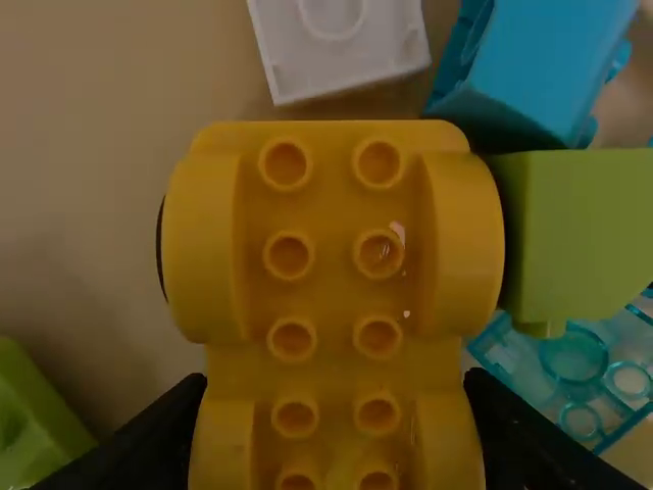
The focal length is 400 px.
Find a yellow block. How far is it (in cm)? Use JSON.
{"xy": [333, 246], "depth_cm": 6.8}
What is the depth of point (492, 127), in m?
0.076
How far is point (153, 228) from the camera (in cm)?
9.5
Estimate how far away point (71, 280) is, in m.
0.096
